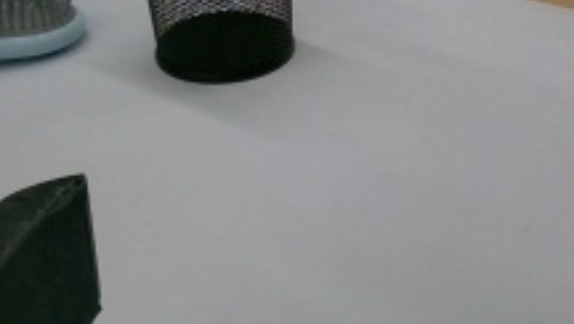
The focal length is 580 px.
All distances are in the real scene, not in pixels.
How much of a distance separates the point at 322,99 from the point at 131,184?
10.7 cm

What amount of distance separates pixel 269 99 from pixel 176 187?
3.10 inches

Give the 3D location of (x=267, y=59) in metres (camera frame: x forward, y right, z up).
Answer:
(0.317, -0.011, 0.056)

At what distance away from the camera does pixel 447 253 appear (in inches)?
8.21

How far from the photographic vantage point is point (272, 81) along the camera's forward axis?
1.036 ft

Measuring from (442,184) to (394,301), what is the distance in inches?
2.64

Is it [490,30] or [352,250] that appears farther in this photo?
[490,30]

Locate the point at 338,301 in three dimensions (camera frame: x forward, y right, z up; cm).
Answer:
(19.3, 1.7, -4.7)

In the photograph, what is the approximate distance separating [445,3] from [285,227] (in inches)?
9.44

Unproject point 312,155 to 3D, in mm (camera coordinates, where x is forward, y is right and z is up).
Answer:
(260, 11, 3)

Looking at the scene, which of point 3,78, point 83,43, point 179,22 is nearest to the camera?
point 179,22

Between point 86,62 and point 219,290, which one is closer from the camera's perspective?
point 219,290

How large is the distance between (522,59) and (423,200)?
0.466ft

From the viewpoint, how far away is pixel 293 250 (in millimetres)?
213

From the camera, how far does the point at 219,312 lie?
192mm

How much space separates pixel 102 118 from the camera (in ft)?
0.961

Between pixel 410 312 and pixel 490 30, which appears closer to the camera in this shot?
pixel 410 312

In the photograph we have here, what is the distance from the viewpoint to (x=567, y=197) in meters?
0.229

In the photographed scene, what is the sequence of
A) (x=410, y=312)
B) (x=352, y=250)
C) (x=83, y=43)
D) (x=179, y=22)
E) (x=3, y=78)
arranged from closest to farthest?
(x=410, y=312) < (x=352, y=250) < (x=179, y=22) < (x=3, y=78) < (x=83, y=43)

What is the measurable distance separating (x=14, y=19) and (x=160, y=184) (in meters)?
0.182

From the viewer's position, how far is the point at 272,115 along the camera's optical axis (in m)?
0.288

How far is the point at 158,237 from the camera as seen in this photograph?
0.729 ft

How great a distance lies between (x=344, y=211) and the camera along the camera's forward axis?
0.753 ft
